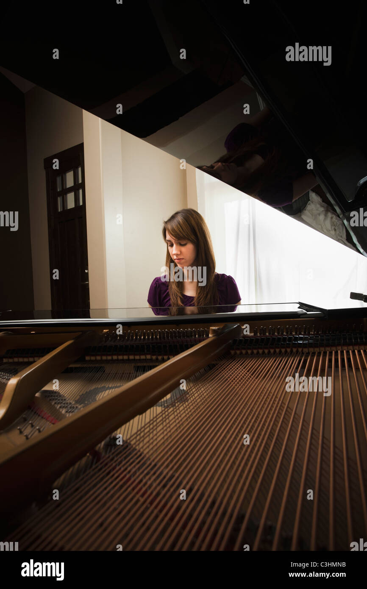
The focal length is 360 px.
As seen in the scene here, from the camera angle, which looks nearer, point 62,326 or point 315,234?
point 62,326

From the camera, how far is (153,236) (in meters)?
5.22

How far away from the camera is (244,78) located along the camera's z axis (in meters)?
1.04

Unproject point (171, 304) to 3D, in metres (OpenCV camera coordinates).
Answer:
(-0.09, 0.08, 2.70)

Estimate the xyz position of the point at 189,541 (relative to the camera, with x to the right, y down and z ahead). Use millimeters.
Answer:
(8, 344, 498)

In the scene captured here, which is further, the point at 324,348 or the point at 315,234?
the point at 315,234

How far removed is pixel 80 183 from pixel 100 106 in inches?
155

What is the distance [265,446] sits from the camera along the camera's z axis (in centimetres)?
73

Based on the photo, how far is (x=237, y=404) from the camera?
3.10 feet

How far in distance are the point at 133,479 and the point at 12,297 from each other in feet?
17.6

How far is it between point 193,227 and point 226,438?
203cm

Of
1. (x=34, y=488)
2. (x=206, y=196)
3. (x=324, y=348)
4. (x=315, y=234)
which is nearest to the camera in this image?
(x=34, y=488)

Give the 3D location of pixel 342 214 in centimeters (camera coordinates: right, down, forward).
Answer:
(67, -34, 151)

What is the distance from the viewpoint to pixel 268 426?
812mm

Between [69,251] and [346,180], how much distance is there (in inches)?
174

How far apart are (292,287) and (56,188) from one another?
3.72m

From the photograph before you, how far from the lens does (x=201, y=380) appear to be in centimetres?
116

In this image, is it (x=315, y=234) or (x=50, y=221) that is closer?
(x=315, y=234)

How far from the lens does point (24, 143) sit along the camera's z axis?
18.8 ft

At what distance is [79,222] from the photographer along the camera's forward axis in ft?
16.1

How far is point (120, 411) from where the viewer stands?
75cm

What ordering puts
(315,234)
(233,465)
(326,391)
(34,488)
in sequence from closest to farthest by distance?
(34,488), (233,465), (326,391), (315,234)

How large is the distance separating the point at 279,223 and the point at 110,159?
2279 mm
